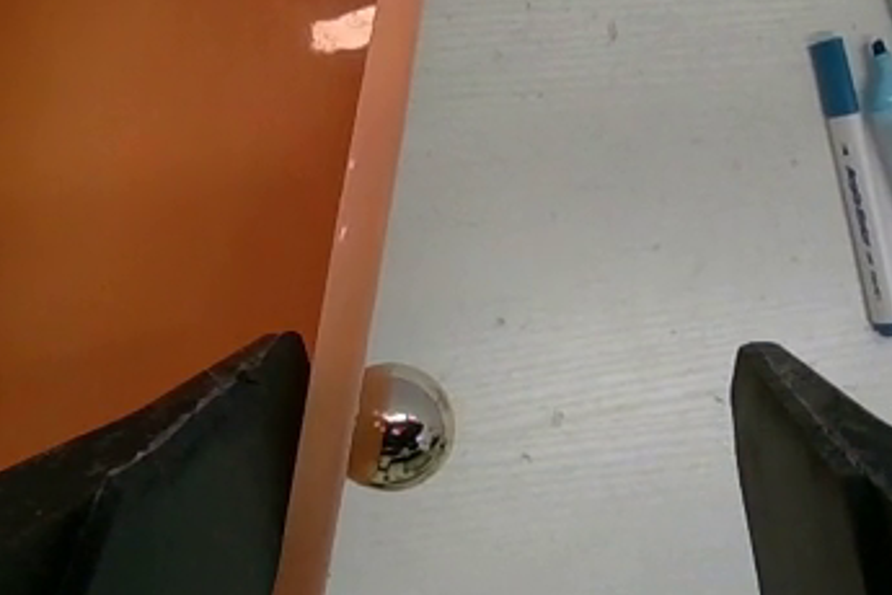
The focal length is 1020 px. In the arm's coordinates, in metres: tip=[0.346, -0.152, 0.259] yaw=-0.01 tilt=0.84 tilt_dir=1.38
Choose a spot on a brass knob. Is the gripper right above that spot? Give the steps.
Brass knob: at (414, 451)
Spot straight below the gripper: (421, 253)
Error right in the picture ≈ -0.013 m
Error up in the picture ≈ -0.021 m
Picture right, in the arm's axes = (cos(yaw), sin(yaw)) = (cos(-0.01), sin(-0.01)) = (1.000, -0.010)
Picture up, in the arm's axes = (-sin(yaw), cos(yaw)) = (0.010, 1.000)
Move = error right * picture right + error up * picture up = -0.013 * (1.000, -0.010) + (-0.021) * (0.010, 1.000) = (-0.013, -0.021) m
Goal = tip + move = (0.346, -0.152) + (-0.013, -0.021) = (0.333, -0.173) m
Distance to move = sqrt((-0.013)^2 + (-0.021)^2) = 0.025 m
Lined up (within 0.02 m)? 0.025 >= 0.02, so no
